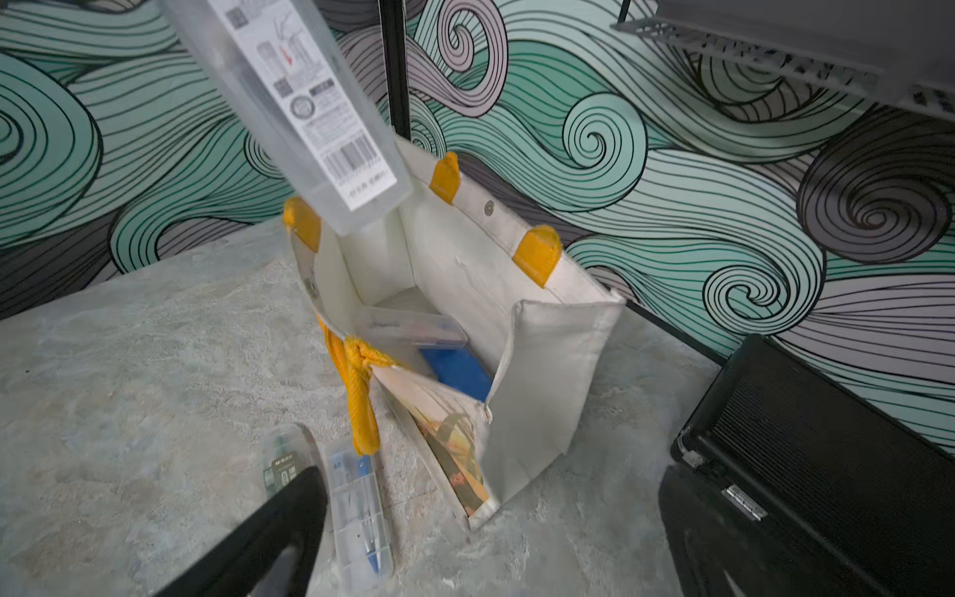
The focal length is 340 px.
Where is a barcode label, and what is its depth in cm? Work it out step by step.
Location: (346, 160)
Edges: (329, 171), (370, 144)
Apparent size = sqrt((370 - 329)^2 + (171 - 144)^2) = 49 px
Physical size ≈ 2.0 cm
Depth = focal length * physical size / apparent size = 340 * 2.0 / 49 = 13.9 cm
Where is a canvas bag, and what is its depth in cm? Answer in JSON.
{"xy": [452, 257], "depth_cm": 34.5}
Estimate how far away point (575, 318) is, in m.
0.222
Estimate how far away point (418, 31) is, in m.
0.626
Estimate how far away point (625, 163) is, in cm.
48.8
